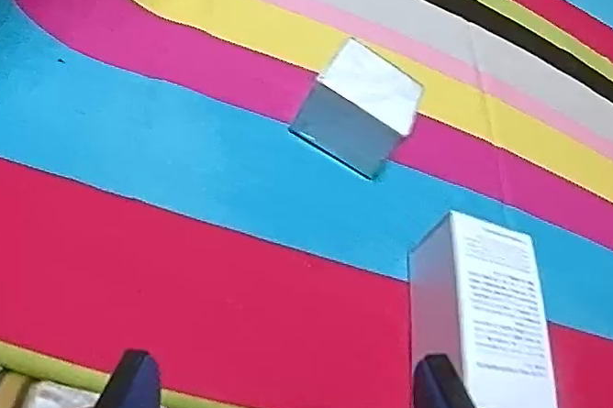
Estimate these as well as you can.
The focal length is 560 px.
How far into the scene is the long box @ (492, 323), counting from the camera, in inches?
7.4 in.
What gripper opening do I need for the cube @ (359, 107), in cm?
4.3 cm.
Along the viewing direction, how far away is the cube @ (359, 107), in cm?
22.8 cm.
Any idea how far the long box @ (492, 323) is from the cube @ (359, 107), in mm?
102 mm.
